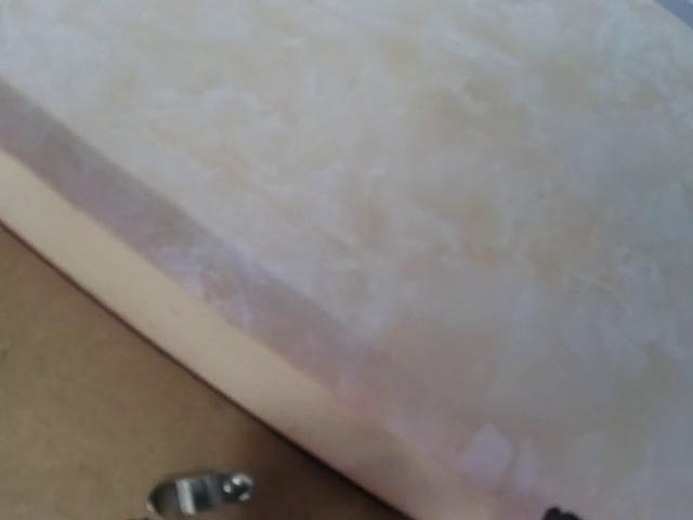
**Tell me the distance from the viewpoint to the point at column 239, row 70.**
Roughly 0.158 m from the viewpoint.

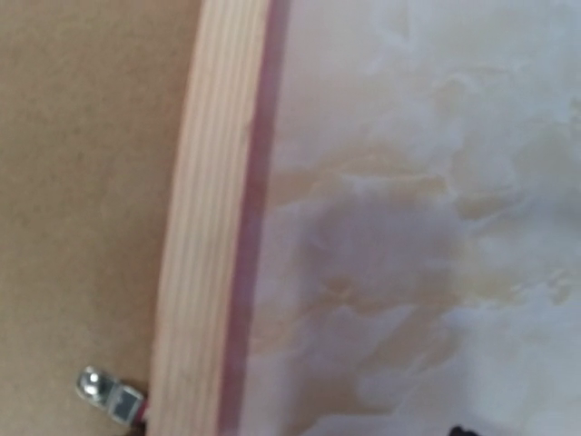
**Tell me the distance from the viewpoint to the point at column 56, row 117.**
Roughly 0.105 m from the viewpoint.

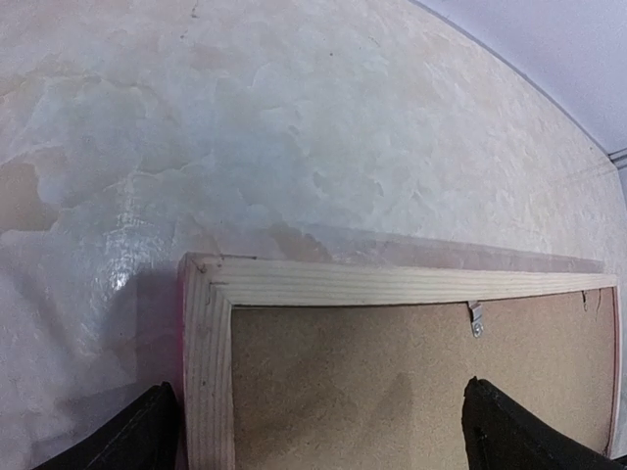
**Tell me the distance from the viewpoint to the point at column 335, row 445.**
Roughly 0.116 m from the viewpoint.

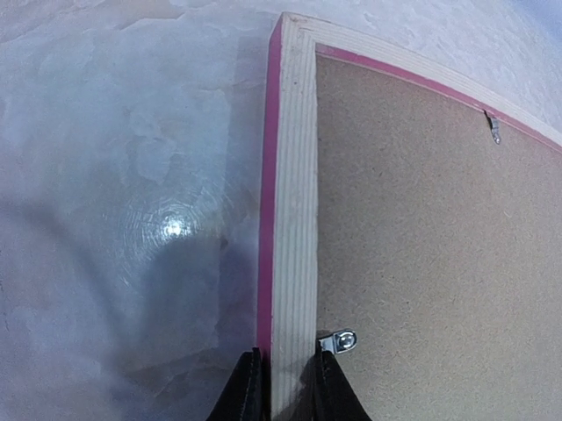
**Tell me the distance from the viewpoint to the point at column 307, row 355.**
Roughly 0.089 m from the viewpoint.

